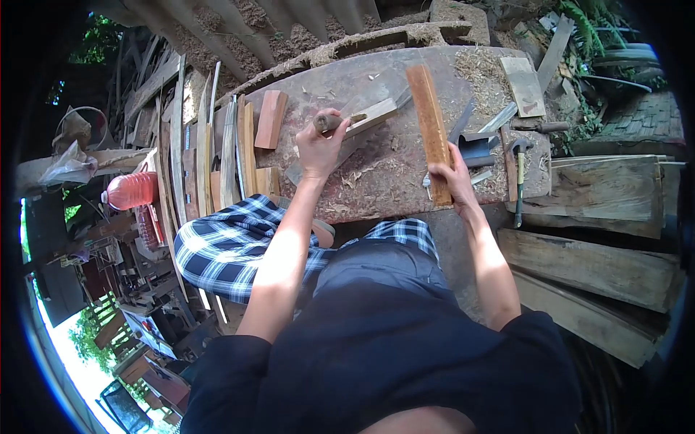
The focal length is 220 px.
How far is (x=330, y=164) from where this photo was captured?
14.35 inches

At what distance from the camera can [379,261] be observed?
0.361 meters

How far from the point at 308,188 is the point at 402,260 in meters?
0.199

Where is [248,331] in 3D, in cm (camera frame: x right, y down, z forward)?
(-13.1, 14.0, 22.8)

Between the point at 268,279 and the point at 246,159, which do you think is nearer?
the point at 268,279

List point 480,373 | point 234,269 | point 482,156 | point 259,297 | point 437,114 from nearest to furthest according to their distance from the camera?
point 480,373 < point 259,297 < point 234,269 < point 437,114 < point 482,156

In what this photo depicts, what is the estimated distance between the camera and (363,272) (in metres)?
0.338

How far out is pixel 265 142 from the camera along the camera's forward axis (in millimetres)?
587

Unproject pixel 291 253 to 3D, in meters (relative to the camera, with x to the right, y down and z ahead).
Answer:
(-0.094, 0.052, 0.323)

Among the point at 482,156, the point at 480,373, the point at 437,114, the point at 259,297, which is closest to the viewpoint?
the point at 480,373

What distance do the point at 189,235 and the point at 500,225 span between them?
1418 millimetres

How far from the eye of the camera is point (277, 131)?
1.986 ft

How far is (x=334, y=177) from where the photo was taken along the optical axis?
2.046 feet

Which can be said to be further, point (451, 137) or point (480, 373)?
point (451, 137)

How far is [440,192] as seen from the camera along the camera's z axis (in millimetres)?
409

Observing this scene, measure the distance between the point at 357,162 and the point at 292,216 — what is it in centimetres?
31.7

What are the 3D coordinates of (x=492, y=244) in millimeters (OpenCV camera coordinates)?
(245, 44, 340)

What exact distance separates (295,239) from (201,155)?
0.622 meters

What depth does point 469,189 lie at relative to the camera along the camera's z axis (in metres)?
0.366

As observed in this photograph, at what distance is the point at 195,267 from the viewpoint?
10.88 inches

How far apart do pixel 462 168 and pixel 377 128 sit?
10.95 inches

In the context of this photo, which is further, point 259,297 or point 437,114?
point 437,114

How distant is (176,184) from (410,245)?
0.942 m
